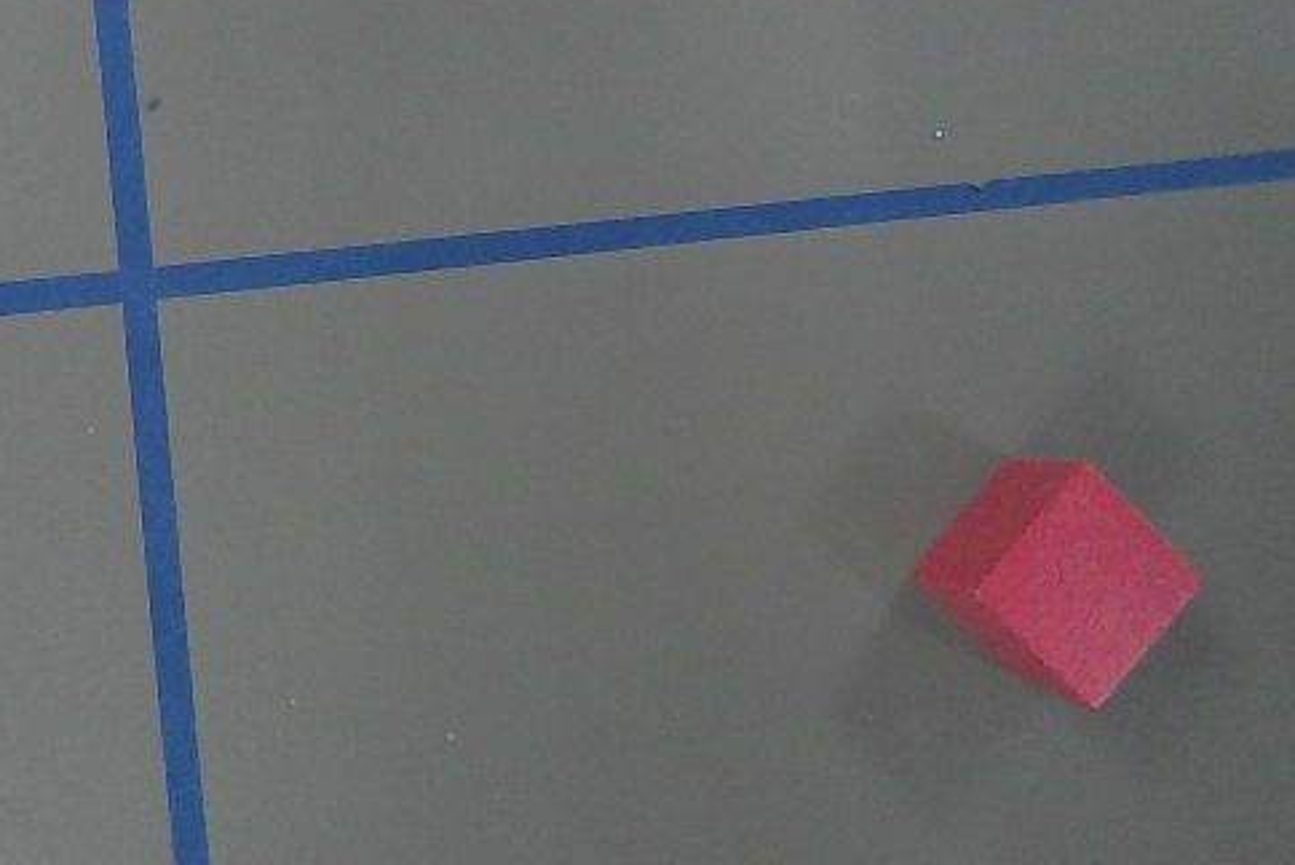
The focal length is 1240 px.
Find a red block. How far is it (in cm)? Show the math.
Pixel: (1050, 569)
Endpoints: (978, 498), (1141, 656)
Span in pixels = √((1141 − 978)² + (656 − 498)²) = 227 px
Actual span ≈ 6.5 cm
Depth = focal length × actual span / span in pixels = 1240 × 6.5 / 227 = 35.5 cm
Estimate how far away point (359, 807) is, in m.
0.374
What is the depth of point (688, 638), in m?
0.388
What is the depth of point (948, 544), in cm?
39.0
